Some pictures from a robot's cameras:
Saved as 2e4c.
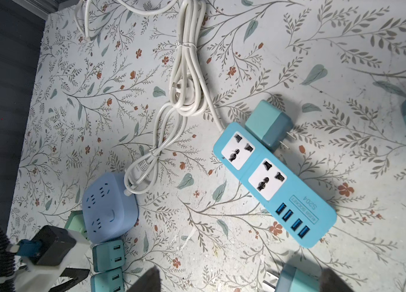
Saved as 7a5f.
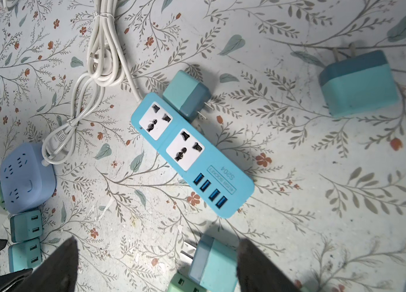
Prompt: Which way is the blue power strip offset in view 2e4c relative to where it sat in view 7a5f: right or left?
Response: right

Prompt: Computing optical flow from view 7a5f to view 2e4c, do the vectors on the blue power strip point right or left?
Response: right

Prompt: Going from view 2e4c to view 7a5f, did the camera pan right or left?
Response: right

